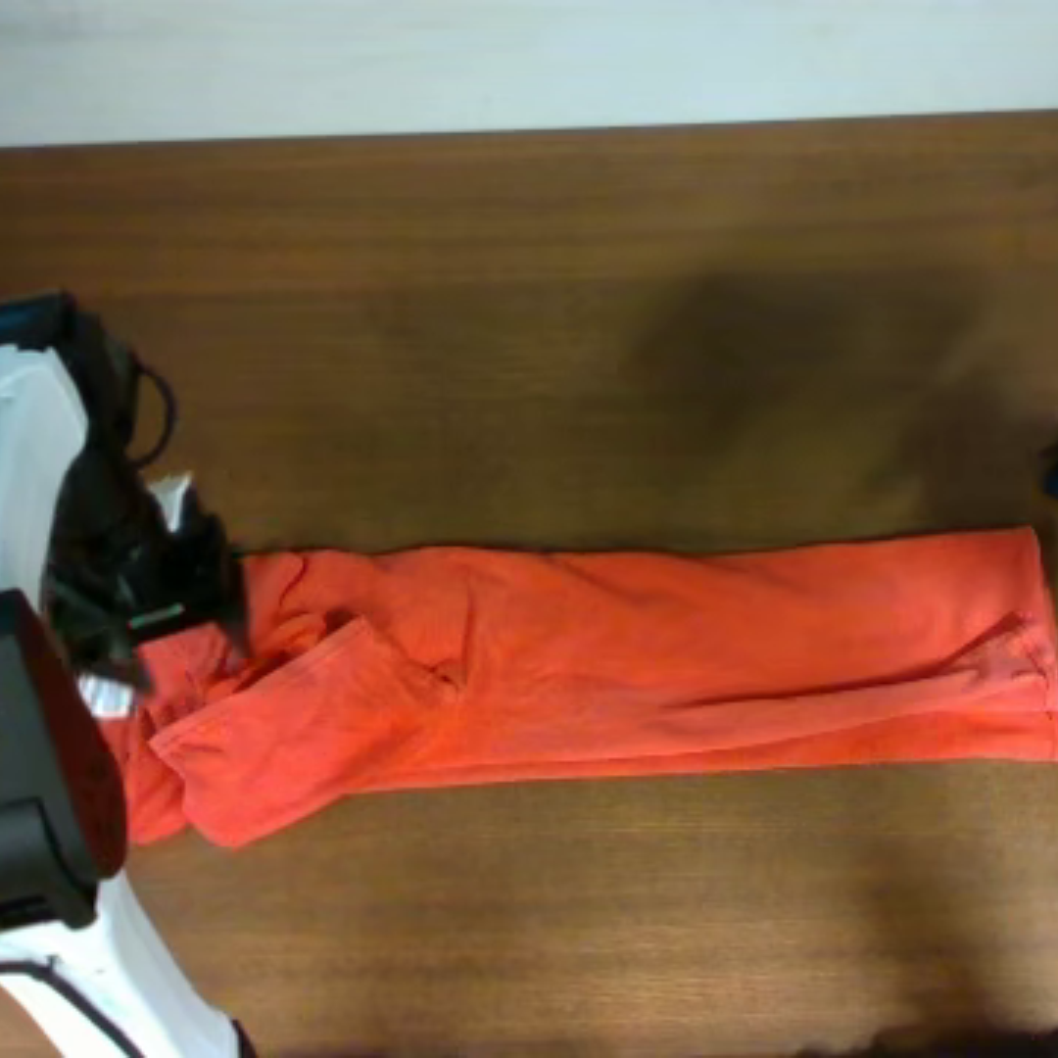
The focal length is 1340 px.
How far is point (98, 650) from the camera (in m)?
0.774
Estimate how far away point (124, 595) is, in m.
0.747
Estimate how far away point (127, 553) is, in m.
0.732
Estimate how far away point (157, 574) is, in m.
0.751
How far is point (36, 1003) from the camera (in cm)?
57.1
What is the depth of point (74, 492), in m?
0.696
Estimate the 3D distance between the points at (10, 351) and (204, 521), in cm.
19.6
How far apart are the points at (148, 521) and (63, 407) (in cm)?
12.3
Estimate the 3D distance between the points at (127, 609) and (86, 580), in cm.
2.8
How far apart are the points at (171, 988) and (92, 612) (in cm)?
22.5
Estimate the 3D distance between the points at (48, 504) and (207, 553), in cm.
18.0
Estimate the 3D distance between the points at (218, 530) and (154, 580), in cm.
5.4
